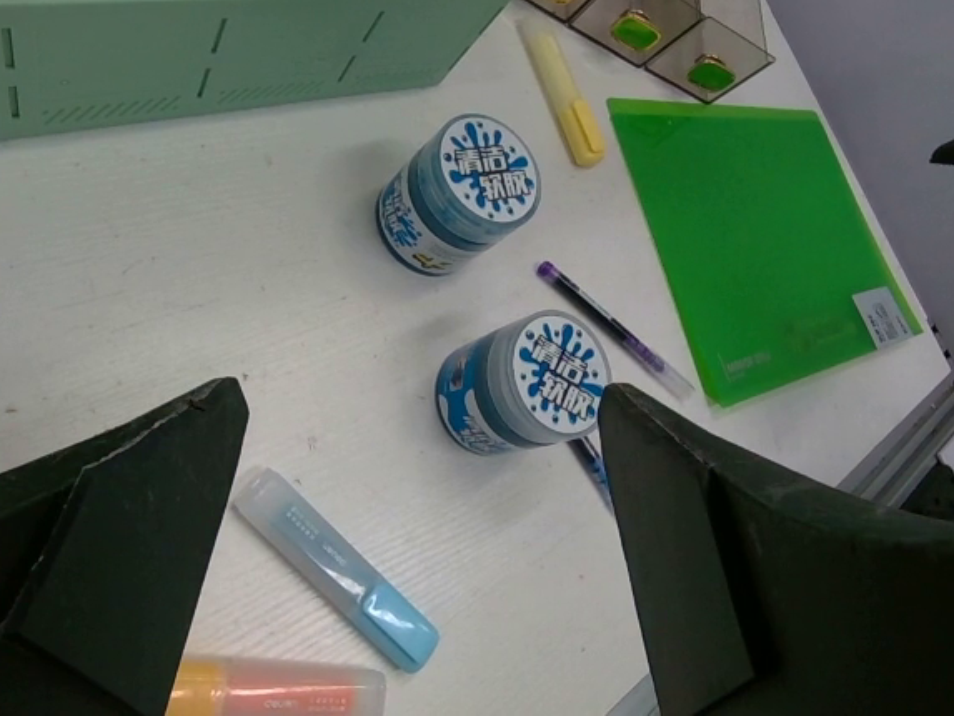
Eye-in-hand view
How far off is the blue pen at (585, 457) from the purple pen at (671, 378)?
4.1 inches
How big is the blue highlighter at (275, 508) along its longest side?
4.5 inches
From the camera's point of view, is the orange highlighter at (215, 686) or the purple pen at (671, 378) farther away?
The purple pen
Which of the blue pen at (585, 457) and the blue-white jar at (523, 387) is at the front, depth-wise?
The blue-white jar
How wide do my fingers need to spread to hold the blue highlighter at (275, 508)?
0.9 inches
Would the blue-white jar at (523, 387) make it through a 4 inches-wide passage? (Y/N)
Y
